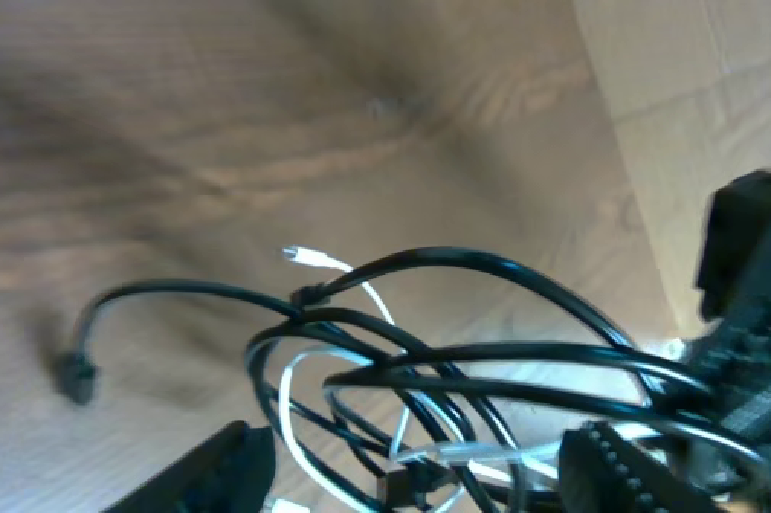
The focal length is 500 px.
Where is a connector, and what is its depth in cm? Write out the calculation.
Position in the image: (74, 368)
Opposite edges: (76, 353), (76, 402)
Apparent span = 402 - 353 = 49 px
Actual span ≈ 2.3 cm
Distance from the camera = focal length × actual span / apparent span = 500 × 2.3 / 49 = 23.5 cm
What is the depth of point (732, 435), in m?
0.120
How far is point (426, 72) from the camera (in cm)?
47.2
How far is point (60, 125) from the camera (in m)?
0.244
